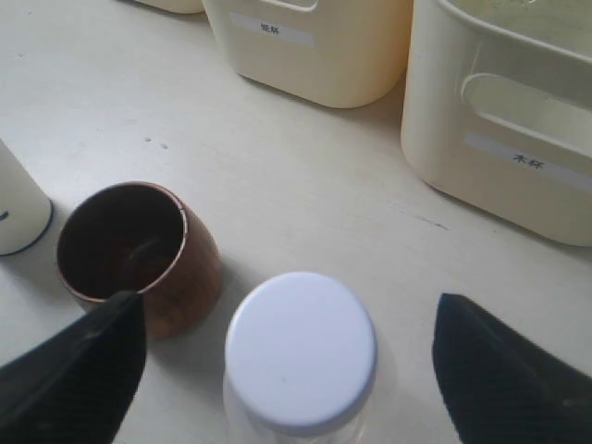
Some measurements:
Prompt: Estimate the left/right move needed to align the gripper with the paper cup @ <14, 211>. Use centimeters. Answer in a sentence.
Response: To be in line with the paper cup @ <14, 211>, the fingertips should slide 17 cm left.

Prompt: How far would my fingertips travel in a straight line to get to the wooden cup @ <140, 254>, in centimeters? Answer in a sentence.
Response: The Euclidean distance from the gripper fingertips to the wooden cup @ <140, 254> is 18 cm.

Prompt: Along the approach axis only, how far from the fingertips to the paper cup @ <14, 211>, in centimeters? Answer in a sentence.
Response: Moving straight along its axis, the tool tip reaches the level of the paper cup @ <14, 211> after 17 cm.

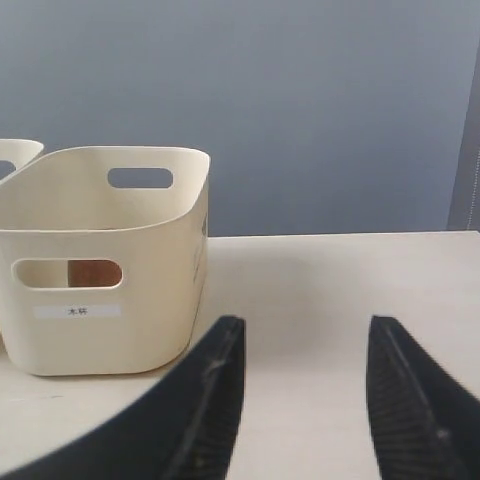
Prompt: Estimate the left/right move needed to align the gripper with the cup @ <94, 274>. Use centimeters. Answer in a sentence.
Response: To be in line with the cup @ <94, 274>, the fingertips should slide 21 cm left.

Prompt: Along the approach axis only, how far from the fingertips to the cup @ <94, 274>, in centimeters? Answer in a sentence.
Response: Moving straight along its axis, the tool tip reaches the level of the cup @ <94, 274> after 35 cm.

